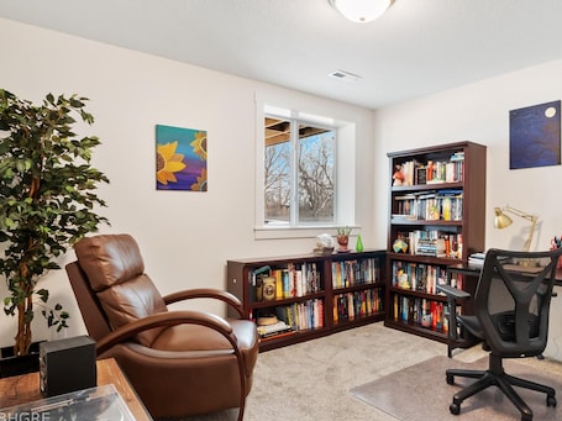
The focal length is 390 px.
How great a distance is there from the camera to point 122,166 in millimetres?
3164

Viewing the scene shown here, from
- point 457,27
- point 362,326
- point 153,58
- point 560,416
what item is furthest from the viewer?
point 362,326

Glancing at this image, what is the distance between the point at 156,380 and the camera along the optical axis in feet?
6.84

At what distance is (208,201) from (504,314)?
247 centimetres

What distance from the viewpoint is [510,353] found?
6.79ft

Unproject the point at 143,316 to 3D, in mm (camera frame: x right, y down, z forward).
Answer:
(-771, 608, 2344)

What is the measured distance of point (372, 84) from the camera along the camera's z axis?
146 inches

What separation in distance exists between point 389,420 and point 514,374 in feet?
3.87

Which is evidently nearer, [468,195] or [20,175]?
[20,175]

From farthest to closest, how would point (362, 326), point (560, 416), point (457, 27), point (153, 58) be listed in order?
point (362, 326)
point (153, 58)
point (457, 27)
point (560, 416)

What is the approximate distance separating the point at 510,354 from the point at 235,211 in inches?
97.4

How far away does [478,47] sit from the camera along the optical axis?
110 inches

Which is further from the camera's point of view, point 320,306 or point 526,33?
point 320,306

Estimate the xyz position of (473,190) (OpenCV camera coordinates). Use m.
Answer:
(1.74, -0.18, 3.36)

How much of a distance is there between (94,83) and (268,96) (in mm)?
1482

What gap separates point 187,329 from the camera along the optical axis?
2565mm

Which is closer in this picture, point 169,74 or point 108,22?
point 108,22

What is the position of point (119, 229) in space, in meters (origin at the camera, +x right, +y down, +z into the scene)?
(-1.21, 0.14, 3.14)

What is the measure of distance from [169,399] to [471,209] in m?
2.76

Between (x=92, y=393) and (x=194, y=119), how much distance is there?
2.41 metres

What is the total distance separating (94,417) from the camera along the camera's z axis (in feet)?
4.54

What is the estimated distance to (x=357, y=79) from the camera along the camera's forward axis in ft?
11.8

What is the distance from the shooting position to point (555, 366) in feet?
9.15
